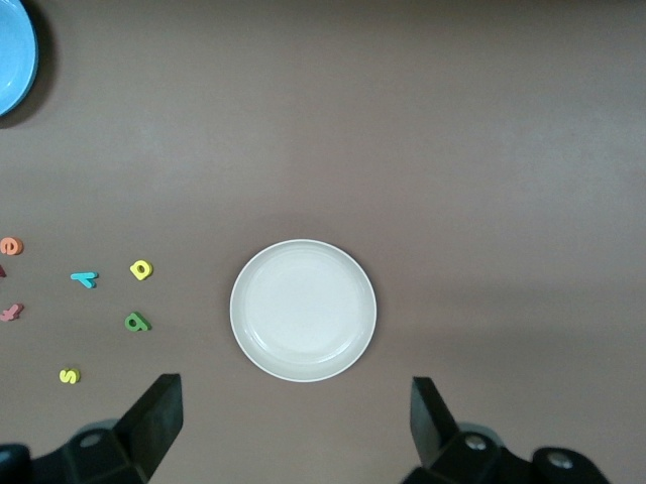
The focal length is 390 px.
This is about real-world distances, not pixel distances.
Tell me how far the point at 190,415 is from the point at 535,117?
0.643 meters

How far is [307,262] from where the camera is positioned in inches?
21.23

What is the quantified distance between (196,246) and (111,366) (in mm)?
225

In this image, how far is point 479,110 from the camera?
0.515m

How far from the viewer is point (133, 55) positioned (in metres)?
0.525

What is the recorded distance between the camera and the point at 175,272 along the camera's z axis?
1.817 ft

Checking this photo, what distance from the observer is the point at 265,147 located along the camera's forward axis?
0.531 meters

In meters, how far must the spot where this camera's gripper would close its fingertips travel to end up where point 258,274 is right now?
0.385

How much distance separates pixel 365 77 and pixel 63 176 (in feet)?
1.455

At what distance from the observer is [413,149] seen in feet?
1.718

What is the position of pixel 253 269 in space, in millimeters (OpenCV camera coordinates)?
(-98, 36, 534)

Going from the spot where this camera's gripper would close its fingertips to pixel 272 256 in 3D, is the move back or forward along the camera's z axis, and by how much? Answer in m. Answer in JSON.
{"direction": "forward", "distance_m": 0.372}

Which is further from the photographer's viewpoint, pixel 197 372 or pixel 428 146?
pixel 197 372

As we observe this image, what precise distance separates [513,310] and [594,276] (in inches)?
4.64

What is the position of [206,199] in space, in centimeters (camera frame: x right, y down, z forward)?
(-16.5, -6.2, 54.1)

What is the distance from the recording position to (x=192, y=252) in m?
0.550

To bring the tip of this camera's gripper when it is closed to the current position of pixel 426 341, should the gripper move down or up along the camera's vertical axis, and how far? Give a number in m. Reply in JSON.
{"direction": "down", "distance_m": 0.078}

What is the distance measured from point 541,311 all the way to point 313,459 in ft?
1.289

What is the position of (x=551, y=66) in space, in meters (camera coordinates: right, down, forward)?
(0.296, -0.232, 0.506)

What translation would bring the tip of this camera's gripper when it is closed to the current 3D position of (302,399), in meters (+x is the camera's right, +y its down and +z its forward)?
(-0.023, 0.168, 0.403)

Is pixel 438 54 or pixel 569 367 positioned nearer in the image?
pixel 438 54

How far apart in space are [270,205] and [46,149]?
1.065ft

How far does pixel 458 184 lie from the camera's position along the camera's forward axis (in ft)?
1.726

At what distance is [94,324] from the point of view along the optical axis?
0.568 m
